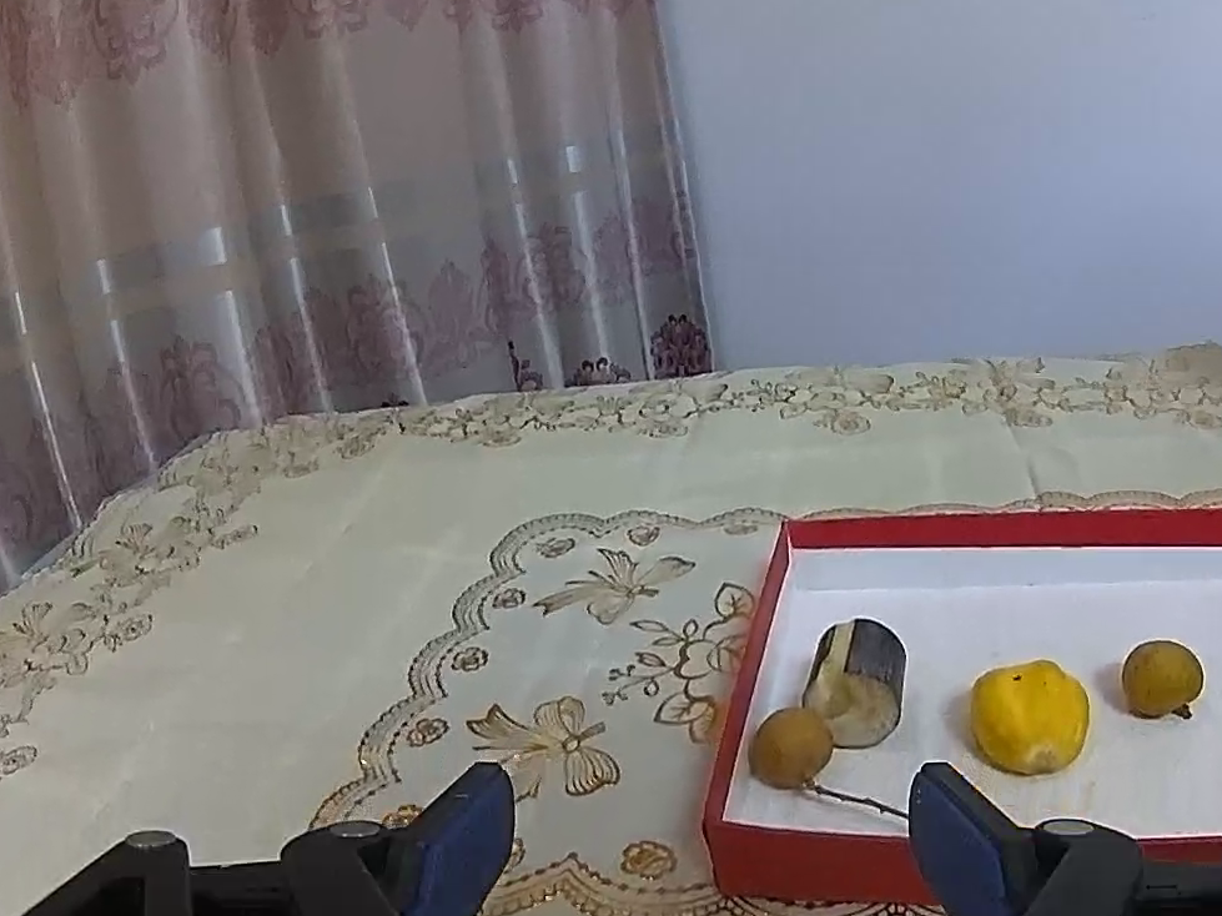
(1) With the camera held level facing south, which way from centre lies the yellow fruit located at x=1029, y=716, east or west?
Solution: west
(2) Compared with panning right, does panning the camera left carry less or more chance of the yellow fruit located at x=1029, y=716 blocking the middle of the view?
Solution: less
